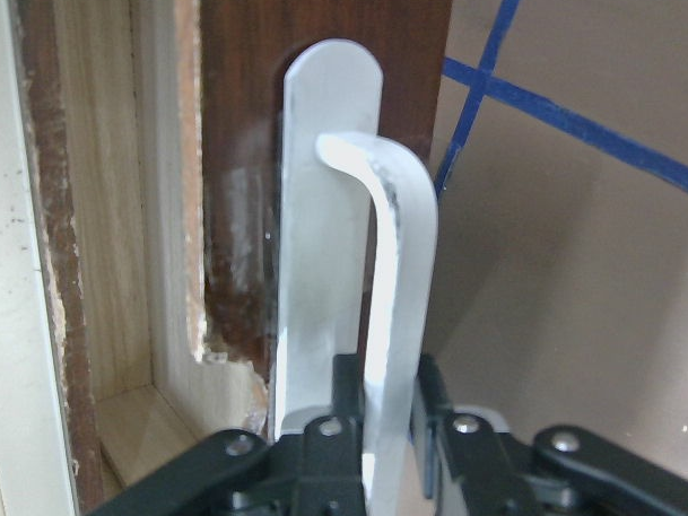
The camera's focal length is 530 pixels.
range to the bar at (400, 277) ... 121 mm
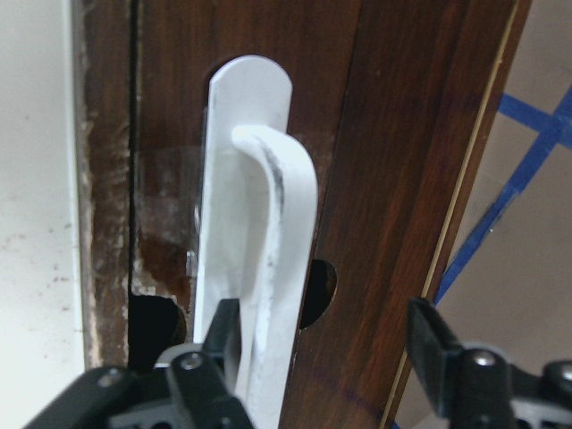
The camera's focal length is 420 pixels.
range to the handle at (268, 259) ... 124 mm
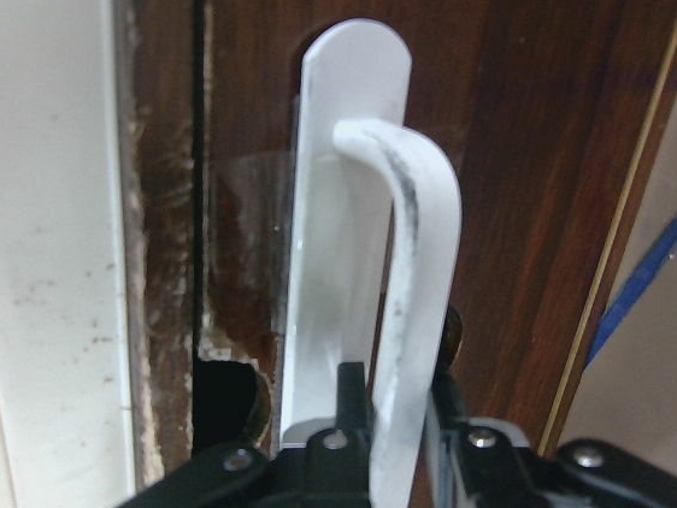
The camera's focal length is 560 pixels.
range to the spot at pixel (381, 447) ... 134 mm
